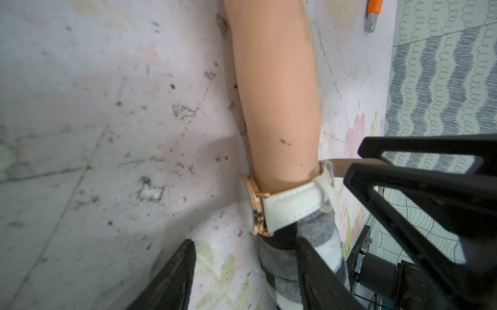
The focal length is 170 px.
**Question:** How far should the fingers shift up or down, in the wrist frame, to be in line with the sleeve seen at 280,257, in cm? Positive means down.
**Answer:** 1.0

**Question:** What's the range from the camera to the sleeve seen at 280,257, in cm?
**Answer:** 10.1

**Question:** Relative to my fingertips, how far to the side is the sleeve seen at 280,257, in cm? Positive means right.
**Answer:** 2.0

